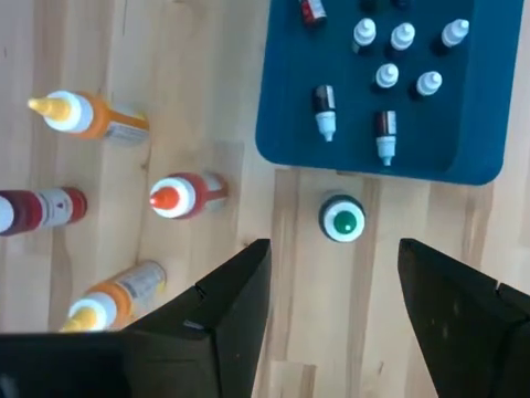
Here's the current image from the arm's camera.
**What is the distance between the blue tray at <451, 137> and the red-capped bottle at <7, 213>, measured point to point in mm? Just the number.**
360

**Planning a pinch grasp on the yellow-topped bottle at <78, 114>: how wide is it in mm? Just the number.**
30

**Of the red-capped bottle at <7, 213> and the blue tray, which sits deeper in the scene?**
blue tray

